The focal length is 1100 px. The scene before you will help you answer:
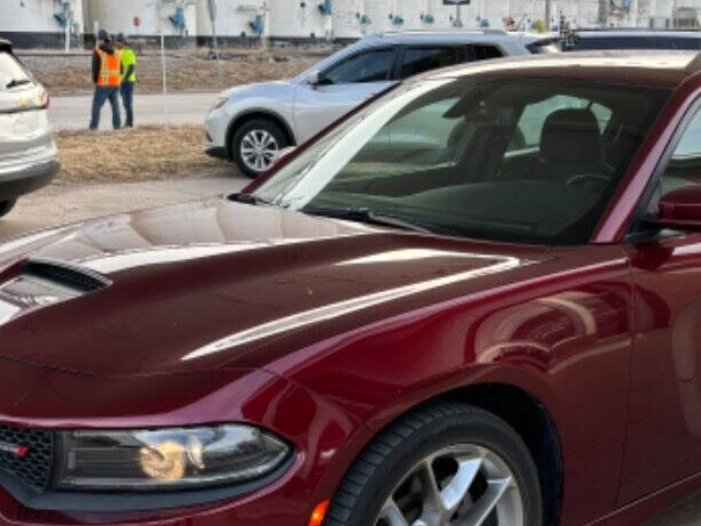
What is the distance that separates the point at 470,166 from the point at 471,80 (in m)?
0.49

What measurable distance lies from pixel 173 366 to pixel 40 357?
1.15 feet

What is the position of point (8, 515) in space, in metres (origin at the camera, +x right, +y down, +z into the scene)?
(-0.74, 0.54, 2.36)

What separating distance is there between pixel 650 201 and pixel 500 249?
1.64ft

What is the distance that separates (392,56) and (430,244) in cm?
1015

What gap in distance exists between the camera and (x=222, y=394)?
2.35 meters

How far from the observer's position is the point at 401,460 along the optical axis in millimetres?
2523

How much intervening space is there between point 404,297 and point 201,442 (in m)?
0.66

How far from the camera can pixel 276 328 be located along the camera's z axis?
2.56 meters

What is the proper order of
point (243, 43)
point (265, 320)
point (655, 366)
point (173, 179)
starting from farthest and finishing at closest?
point (243, 43) > point (173, 179) > point (655, 366) > point (265, 320)

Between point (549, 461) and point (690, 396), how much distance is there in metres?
0.57

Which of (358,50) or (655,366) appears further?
(358,50)

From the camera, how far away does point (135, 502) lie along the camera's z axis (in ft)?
7.56

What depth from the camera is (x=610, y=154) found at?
3.37 metres

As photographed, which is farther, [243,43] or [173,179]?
[243,43]

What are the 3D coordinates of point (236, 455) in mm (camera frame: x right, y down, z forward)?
(-244, 413, 2339)

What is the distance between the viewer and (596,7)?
2988 inches

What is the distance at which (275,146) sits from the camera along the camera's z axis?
43.7ft

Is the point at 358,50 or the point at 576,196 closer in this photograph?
the point at 576,196

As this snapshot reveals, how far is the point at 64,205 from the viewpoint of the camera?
36.4 feet

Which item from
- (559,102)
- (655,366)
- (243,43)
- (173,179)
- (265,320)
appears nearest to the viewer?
(265,320)

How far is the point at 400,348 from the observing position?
2.56m

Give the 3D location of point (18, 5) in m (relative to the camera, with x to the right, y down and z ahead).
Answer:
(-12.40, -9.57, 42.81)
